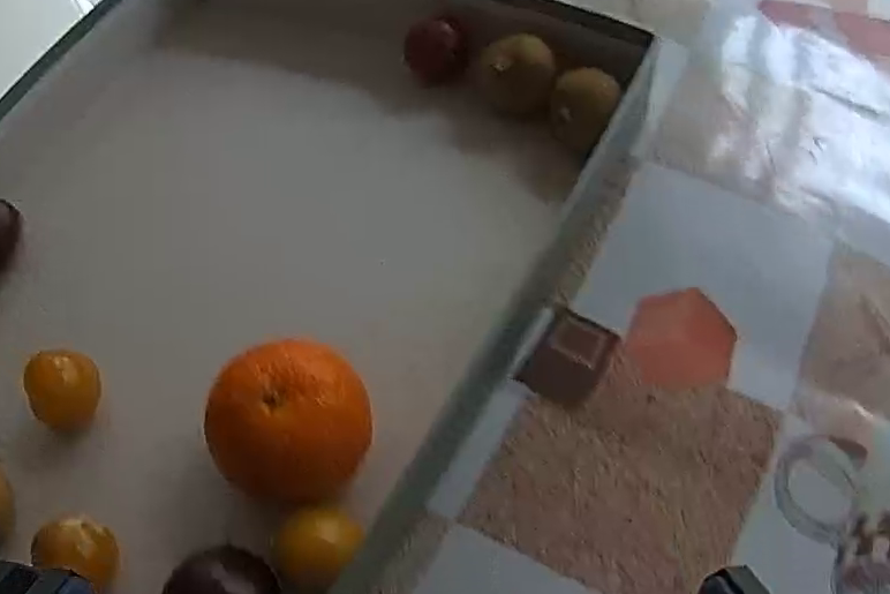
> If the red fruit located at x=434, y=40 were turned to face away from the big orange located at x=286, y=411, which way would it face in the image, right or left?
right
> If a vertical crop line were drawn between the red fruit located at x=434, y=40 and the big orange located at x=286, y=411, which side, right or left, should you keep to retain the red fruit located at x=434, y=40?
right
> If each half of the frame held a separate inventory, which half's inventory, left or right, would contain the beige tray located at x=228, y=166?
left
